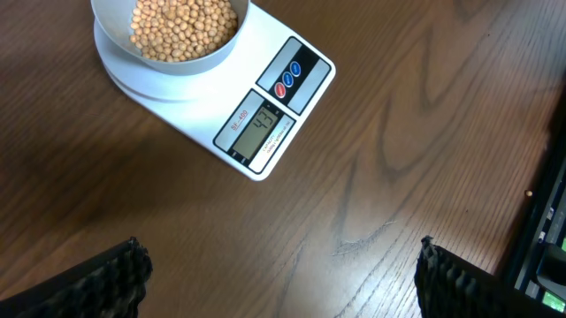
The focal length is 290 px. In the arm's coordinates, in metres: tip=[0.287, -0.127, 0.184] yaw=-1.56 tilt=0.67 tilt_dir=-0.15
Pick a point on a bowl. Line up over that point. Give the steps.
Bowl: at (107, 16)
Going straight down, the gripper lands at: (259, 234)
Error right in the picture ≈ -0.124 m
Error up in the picture ≈ 0.165 m
Picture right, in the arm's axes = (cos(yaw), sin(yaw)) = (cos(-1.56), sin(-1.56)) = (0.011, -1.000)
Picture up, in the arm's axes = (-sin(yaw), cos(yaw)) = (1.000, 0.011)
Move = error right · picture right + error up · picture up = -0.124 · (0.011, -1.000) + 0.165 · (1.000, 0.011) = (0.164, 0.126) m
New position = tip + move = (0.287, -0.127) + (0.164, 0.126) = (0.451, -0.001) m
Length of the move = √(0.164² + 0.126²) = 0.207 m
Already lined up (within 0.02 m)? 0.207 ≥ 0.02, so no
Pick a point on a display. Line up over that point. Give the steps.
Display: at (263, 120)
Going straight down, the gripper lands at: (259, 234)
Error right in the picture ≈ 0.001 m
Error up in the picture ≈ 0.109 m
Picture right, in the arm's axes = (cos(yaw), sin(yaw)) = (cos(-1.56), sin(-1.56)) = (0.011, -1.000)
Picture up, in the arm's axes = (-sin(yaw), cos(yaw)) = (1.000, 0.011)
Move = error right · picture right + error up · picture up = 0.001 · (0.011, -1.000) + 0.109 · (1.000, 0.011) = (0.109, 0.000) m
New position = tip + move = (0.287, -0.127) + (0.109, 0.000) = (0.396, -0.127) m
Length of the move = √(0.109² + 0.000²) = 0.109 m
Already lined up (within 0.02 m)? 0.109 ≥ 0.02, so no
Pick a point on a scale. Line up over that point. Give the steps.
Scale: at (239, 106)
Going straight down, the gripper lands at: (259, 234)
Error right in the picture ≈ -0.024 m
Error up in the picture ≈ 0.120 m
Picture right, in the arm's axes = (cos(yaw), sin(yaw)) = (cos(-1.56), sin(-1.56)) = (0.011, -1.000)
Picture up, in the arm's axes = (-sin(yaw), cos(yaw)) = (1.000, 0.011)
Move = error right · picture right + error up · picture up = -0.024 · (0.011, -1.000) + 0.120 · (1.000, 0.011) = (0.120, 0.025) m
New position = tip + move = (0.287, -0.127) + (0.120, 0.025) = (0.407, -0.102) m
Length of the move = √(0.120² + 0.025²) = 0.123 m
Already lined up (within 0.02 m)? 0.123 ≥ 0.02, so no
